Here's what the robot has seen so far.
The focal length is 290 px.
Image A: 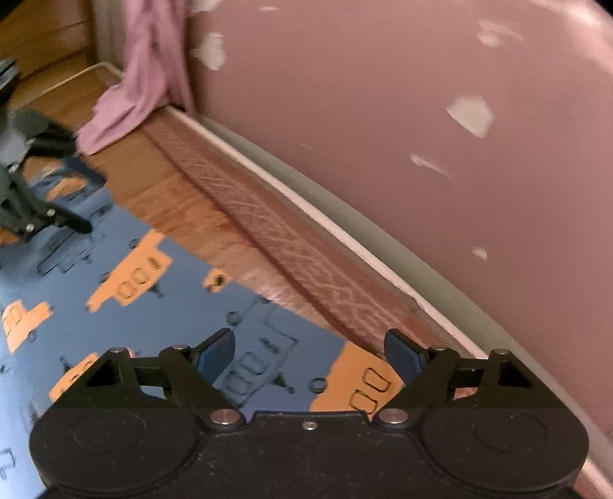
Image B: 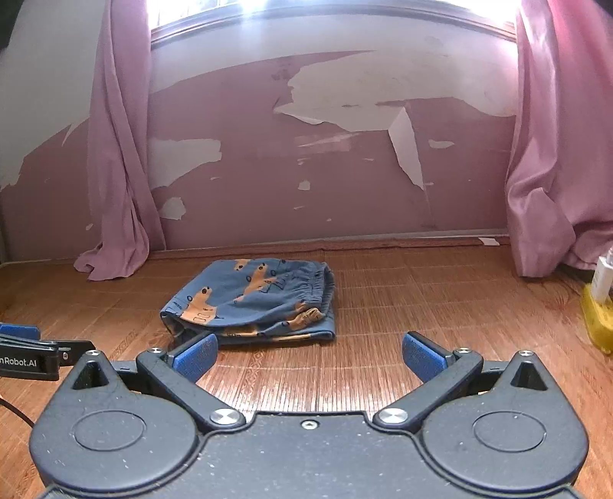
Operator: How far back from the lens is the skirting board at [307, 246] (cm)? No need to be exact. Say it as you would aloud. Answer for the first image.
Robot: twenty-one centimetres
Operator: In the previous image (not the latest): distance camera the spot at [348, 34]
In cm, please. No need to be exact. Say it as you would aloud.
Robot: sixteen centimetres
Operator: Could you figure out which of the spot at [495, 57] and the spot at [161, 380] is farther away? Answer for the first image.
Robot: the spot at [495, 57]
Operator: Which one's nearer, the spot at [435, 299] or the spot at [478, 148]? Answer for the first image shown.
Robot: the spot at [478, 148]
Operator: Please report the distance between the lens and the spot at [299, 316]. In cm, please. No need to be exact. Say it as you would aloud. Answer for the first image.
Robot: eighteen centimetres
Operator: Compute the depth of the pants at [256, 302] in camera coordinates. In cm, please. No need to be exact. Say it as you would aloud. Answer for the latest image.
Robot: thirty-six centimetres
